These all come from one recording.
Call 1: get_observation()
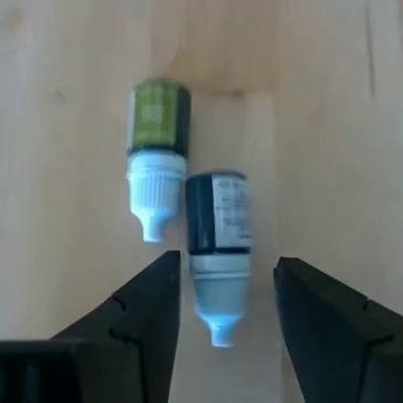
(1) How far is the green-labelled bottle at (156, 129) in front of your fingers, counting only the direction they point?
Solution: 2.1 centimetres
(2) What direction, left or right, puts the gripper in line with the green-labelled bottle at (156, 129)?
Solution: left
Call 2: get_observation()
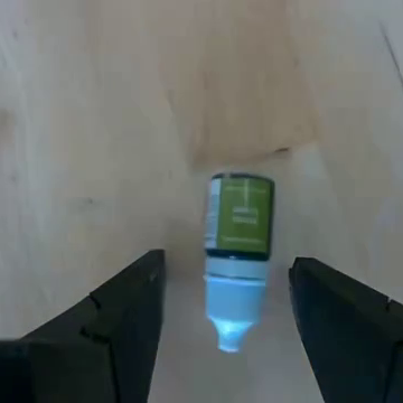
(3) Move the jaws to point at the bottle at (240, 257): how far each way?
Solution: right: 0.2 centimetres, up: 0.6 centimetres
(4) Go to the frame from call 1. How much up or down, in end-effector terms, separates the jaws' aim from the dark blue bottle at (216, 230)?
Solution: up: 1.2 centimetres
